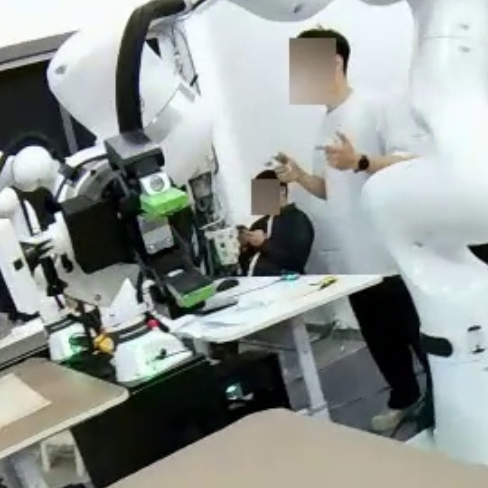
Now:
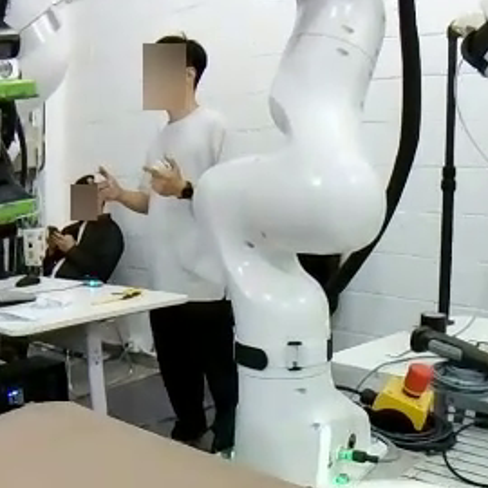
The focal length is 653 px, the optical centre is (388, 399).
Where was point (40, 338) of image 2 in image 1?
[248, 338]
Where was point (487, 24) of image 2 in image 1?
out of view
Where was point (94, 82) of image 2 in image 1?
[249, 82]
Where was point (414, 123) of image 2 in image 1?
out of view
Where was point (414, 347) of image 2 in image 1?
out of view
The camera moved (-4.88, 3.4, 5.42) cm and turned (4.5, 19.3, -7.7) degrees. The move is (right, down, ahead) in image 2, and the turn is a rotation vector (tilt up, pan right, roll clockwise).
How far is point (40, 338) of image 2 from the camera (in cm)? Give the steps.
In image 1: (248, 338)
Lens distortion: too large to triangulate
Estimated depth ~ 165.6 cm
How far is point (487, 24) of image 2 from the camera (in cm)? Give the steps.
In image 1: out of view, so can't triangulate
Estimated depth ~ 110.7 cm
